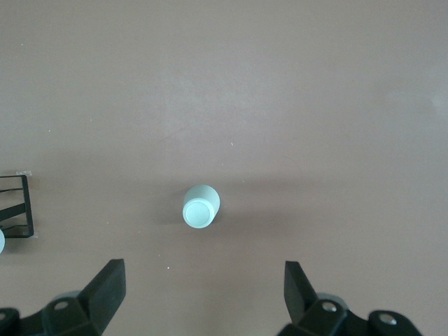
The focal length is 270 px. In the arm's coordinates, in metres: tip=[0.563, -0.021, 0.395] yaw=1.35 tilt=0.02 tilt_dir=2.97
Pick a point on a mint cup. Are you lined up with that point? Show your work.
Mint cup: pixel (200, 206)
Where the gripper would land: (218, 180)
Gap right in the picture ≈ -0.031 m
Gap up in the picture ≈ -0.035 m
Picture right, in the arm's axes = (cos(yaw), sin(yaw)) = (cos(1.35), sin(1.35)) = (0.219, 0.976)
Picture up, in the arm's axes = (-sin(yaw), cos(yaw)) = (-0.976, 0.219)
Move = gap right × picture right + gap up × picture up = -0.031 × (0.219, 0.976) + (-0.035) × (-0.976, 0.219) = (0.027, -0.038) m
New position = tip + move = (0.563, -0.021) + (0.027, -0.038) = (0.590, -0.059) m
Length of the move = √(0.027² + (-0.038)²) = 0.047 m
Lined up (within 0.02 m)? 0.047 ≥ 0.02, so no
